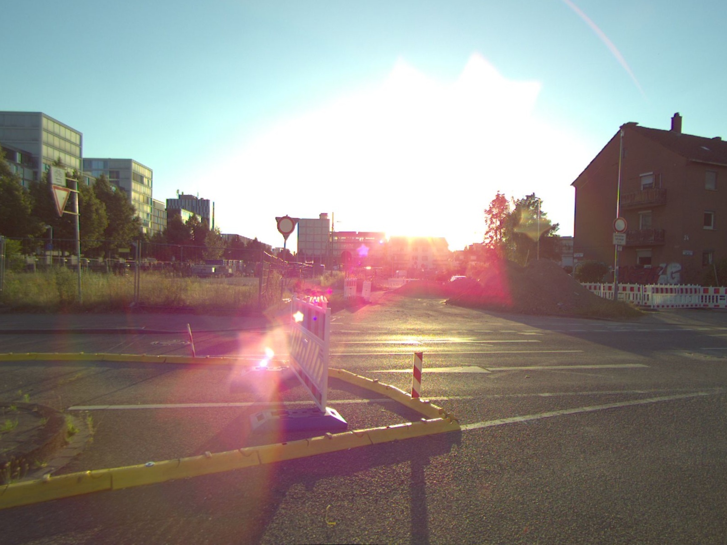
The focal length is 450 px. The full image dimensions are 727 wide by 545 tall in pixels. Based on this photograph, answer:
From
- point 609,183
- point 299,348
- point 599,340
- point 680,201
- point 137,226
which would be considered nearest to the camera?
point 299,348

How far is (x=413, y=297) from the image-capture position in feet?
85.5

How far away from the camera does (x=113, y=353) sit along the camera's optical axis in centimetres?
675

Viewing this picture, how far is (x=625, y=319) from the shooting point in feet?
51.4

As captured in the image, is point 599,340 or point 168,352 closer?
point 168,352

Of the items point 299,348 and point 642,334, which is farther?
point 642,334

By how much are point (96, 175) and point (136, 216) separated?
7.44m

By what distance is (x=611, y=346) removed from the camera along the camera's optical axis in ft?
31.0

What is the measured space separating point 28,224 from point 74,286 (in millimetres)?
40364

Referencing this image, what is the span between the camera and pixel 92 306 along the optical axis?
12115mm

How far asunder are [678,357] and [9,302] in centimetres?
1568

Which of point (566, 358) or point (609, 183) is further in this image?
point (609, 183)

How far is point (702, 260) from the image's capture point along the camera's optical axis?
3364cm

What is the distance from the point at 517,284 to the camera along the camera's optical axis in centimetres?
2046

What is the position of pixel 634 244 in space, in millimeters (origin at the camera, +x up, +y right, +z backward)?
(2104, 20900, -35574)

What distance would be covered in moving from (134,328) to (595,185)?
128 feet

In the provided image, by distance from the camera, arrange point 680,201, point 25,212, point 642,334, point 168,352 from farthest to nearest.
point 25,212
point 680,201
point 642,334
point 168,352

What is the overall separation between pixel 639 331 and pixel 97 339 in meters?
13.0

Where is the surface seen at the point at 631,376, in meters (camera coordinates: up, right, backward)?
(-1.48, 3.97, -6.83)

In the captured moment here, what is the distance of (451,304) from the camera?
21.5 metres

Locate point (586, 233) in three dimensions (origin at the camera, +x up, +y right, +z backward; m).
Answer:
(3.28, 19.26, -39.71)

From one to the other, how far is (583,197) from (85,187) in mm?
55337

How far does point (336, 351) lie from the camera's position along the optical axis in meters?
7.97
